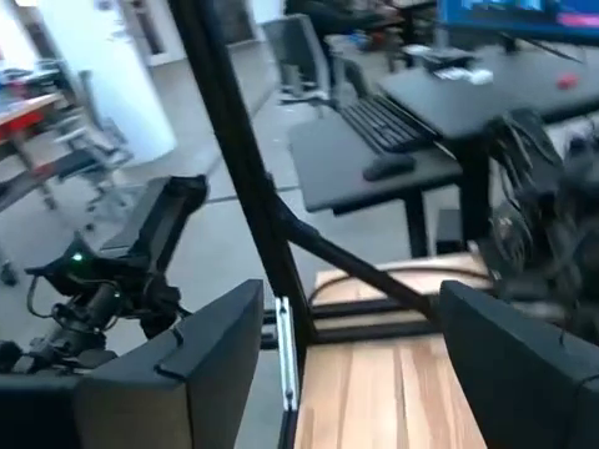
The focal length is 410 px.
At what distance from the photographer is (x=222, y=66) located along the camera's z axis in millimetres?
430

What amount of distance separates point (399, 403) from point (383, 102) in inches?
38.33

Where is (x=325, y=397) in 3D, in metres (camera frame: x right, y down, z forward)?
(0.036, 0.240, 0.558)

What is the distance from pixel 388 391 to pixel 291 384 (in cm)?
13.4

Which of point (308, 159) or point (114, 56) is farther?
point (114, 56)

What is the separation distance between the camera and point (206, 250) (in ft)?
8.944

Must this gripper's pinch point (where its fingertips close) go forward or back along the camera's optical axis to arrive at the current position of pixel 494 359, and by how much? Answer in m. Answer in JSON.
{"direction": "back", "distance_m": 0.032}

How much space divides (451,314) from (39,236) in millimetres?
4009

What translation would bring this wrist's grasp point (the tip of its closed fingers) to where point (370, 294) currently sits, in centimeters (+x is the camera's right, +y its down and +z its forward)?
(10.6, 10.1, 57.8)

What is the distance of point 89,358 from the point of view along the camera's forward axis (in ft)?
1.542

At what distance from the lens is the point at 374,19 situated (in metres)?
3.175

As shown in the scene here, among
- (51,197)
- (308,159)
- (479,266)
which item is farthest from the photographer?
(51,197)

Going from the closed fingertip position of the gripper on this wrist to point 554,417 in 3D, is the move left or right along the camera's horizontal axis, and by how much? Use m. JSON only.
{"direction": "right", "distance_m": 0.025}

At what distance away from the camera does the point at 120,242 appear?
0.617 metres

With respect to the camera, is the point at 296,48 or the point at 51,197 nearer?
the point at 296,48

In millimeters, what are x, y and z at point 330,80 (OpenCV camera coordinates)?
(252, -1175, 3300)

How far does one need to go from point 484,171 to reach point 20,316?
2.842 meters

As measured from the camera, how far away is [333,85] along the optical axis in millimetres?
3351

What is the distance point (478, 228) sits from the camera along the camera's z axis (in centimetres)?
93.1

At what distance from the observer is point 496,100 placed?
934 mm

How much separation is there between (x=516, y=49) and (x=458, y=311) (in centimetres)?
140.3

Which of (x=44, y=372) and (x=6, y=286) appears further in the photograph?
(x=6, y=286)

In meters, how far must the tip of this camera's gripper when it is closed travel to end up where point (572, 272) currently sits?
0.354

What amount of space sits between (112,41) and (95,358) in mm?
4397

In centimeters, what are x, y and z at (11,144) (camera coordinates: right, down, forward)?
(-250.2, -70.1, 359.3)

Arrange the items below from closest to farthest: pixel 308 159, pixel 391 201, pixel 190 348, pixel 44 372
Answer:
pixel 190 348, pixel 44 372, pixel 391 201, pixel 308 159

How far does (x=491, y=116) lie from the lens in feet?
2.838
